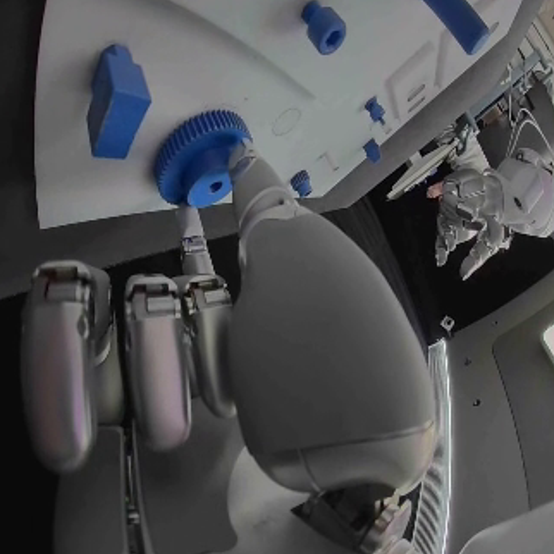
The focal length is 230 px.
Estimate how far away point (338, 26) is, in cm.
6.1
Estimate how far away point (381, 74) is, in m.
0.148
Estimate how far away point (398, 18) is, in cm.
9.3
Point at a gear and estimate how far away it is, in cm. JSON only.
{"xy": [200, 159], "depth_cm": 11.3}
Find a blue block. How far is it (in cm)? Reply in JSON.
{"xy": [116, 97], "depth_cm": 5.0}
